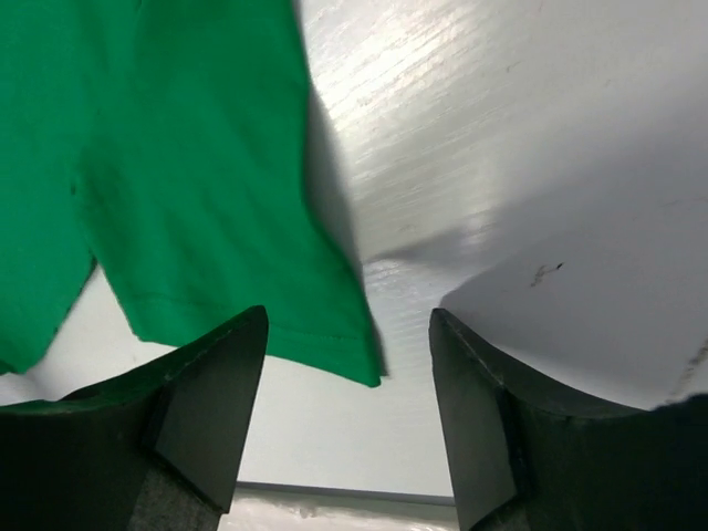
- What's the range from the camera to the point at column 318, row 285?
- 169 mm.
- Which is closer to where the photo was taken from, the t-shirt at pixel column 200, row 166 or the point at column 13, row 424?
- The point at column 13, row 424.
- At what distance from the camera does the point at column 434, row 420 appear?
- 175 mm.
- Let me check the distance from the t-shirt at pixel column 200, row 166 to the point at column 690, row 48.
- 155 mm.
- Please report the distance between the lens and the point at column 690, row 48.
- 88 mm.
- closest to cam between the point at column 415, row 144 and the point at column 280, row 211?
- The point at column 415, row 144.
- Estimate depth: the point at column 53, row 24.
- 173 mm.
